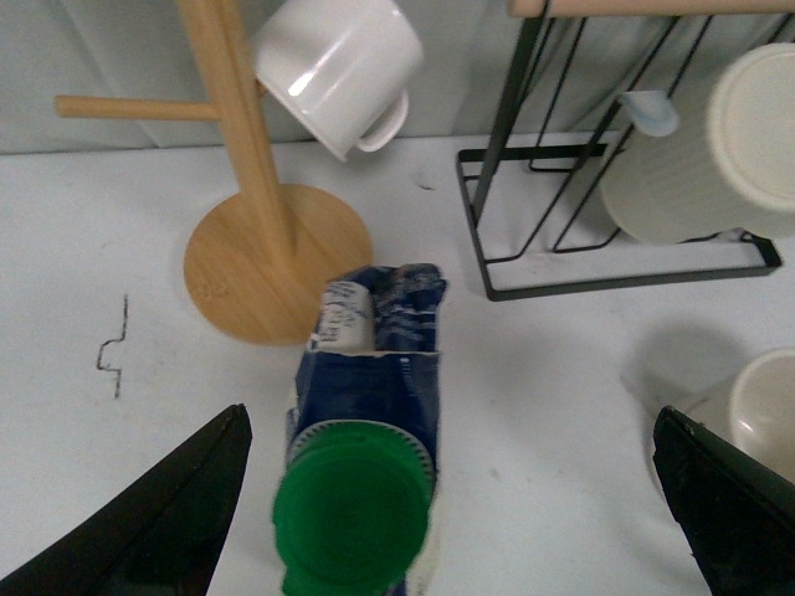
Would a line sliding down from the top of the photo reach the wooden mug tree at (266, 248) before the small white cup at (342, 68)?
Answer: no
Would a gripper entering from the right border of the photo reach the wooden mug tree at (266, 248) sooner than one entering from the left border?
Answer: no
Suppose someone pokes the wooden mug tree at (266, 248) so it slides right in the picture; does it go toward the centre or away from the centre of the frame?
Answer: toward the centre
